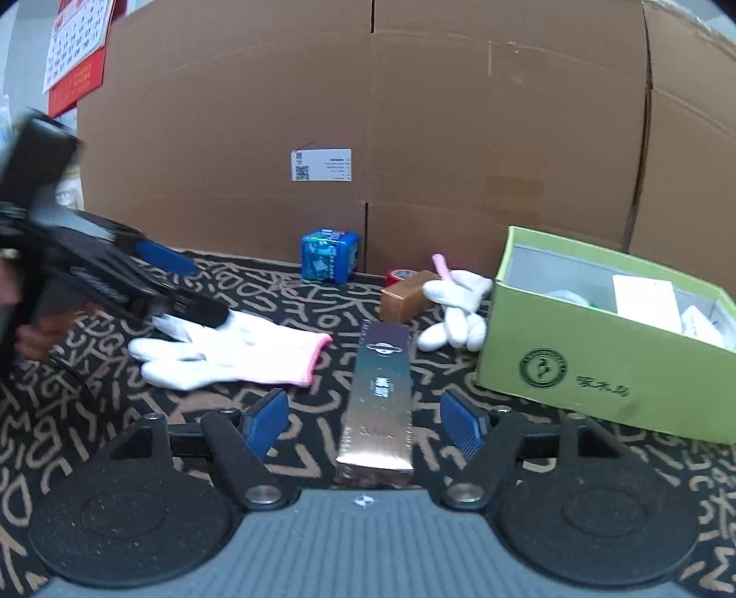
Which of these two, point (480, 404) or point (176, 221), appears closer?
point (480, 404)

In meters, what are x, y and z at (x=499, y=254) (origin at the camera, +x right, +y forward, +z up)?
(0.162, 0.393, 0.065)

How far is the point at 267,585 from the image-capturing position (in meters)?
0.032

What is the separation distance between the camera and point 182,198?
46.5 centimetres

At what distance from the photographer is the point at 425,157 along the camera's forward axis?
0.360 m

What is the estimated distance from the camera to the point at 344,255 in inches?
15.31

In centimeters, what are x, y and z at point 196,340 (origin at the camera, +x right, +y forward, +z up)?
(-14.4, 24.9, -2.8)

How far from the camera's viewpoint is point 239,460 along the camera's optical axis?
0.207ft

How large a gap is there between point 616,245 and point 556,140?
158 millimetres

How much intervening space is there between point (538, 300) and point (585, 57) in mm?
323

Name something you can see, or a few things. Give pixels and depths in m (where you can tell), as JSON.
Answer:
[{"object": "long shiny box", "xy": [380, 400]}, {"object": "brown carton", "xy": [407, 297], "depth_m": 0.309}, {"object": "green open box", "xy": [607, 341], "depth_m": 0.178}, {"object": "red tape roll", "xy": [398, 276]}, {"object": "pink stick", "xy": [444, 269], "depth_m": 0.372}, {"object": "cardboard wall", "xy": [414, 138], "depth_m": 0.353}]

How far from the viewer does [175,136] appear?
417 millimetres

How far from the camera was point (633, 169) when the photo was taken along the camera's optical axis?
29.2 centimetres

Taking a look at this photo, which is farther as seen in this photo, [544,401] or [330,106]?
[330,106]

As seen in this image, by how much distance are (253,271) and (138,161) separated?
0.340 meters

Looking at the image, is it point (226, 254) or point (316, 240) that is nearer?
point (316, 240)

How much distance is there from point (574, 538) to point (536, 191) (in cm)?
39.2

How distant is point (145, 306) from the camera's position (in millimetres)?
136
